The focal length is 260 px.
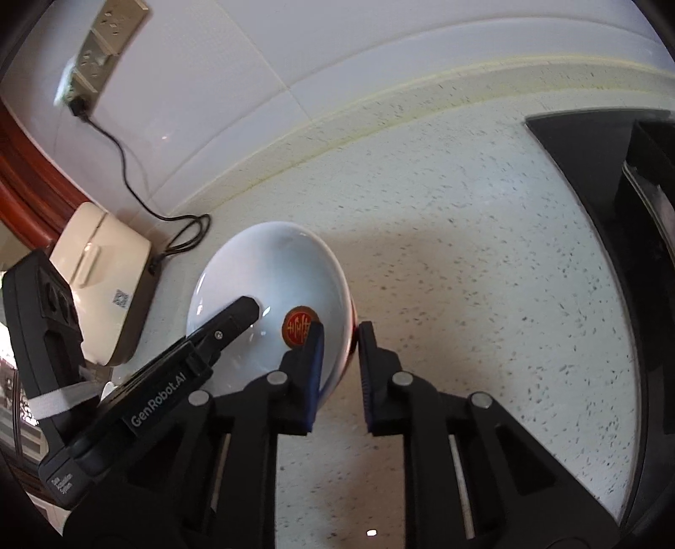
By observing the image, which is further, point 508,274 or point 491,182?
point 491,182

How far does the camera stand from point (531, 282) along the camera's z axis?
12.6 cm

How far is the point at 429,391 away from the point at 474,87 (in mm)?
284

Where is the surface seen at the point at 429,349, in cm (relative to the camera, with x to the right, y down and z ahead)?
(5.3, 5.1, 14.0)

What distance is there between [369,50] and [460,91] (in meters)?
0.104

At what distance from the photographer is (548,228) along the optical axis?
0.133 m

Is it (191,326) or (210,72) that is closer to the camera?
(191,326)

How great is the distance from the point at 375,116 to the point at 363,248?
159mm

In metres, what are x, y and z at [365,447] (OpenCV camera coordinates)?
(0.016, 0.110, 0.125)

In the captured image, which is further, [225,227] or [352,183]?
[225,227]

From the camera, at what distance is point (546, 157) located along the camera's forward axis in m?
0.154

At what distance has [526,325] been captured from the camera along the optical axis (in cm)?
11.7

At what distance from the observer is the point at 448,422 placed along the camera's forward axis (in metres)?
0.063

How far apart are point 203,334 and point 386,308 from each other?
11.4 cm

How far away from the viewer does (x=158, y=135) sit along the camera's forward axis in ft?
0.878

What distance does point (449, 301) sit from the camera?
0.487 feet

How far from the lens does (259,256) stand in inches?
6.10
